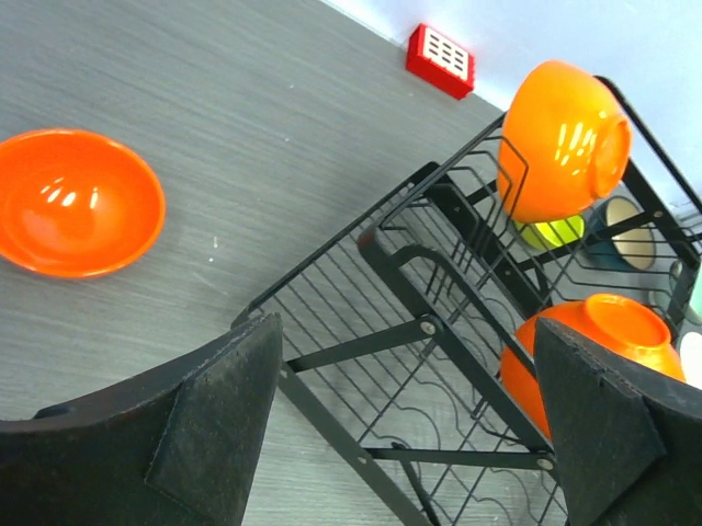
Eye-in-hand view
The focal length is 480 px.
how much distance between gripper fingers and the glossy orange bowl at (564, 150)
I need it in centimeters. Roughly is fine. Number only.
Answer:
20
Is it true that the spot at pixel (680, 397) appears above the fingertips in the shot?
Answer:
no
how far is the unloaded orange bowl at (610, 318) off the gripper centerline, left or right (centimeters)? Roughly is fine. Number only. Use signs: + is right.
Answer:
11
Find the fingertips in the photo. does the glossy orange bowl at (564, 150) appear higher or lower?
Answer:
higher
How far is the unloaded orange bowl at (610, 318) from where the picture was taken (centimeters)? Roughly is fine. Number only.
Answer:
26
